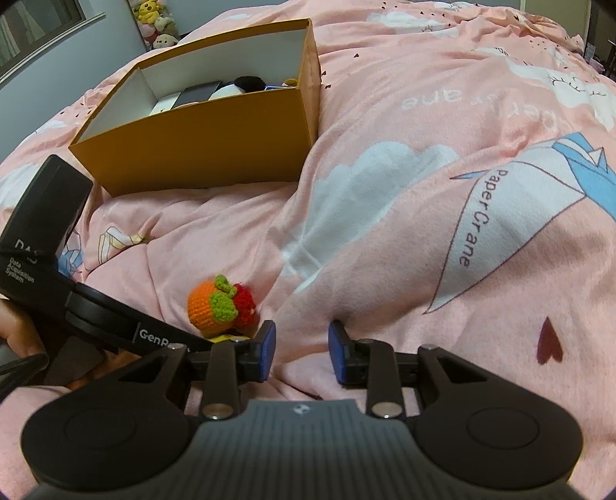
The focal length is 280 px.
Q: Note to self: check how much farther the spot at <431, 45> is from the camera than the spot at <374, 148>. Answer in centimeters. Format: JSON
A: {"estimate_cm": 24.7}
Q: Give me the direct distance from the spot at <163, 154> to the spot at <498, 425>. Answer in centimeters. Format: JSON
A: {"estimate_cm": 33.6}
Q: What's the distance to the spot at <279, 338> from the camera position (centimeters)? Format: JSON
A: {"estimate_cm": 19.1}
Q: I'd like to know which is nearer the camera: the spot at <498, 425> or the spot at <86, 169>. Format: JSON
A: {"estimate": "spot at <498, 425>"}
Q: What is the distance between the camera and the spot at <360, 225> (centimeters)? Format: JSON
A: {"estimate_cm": 18.3}
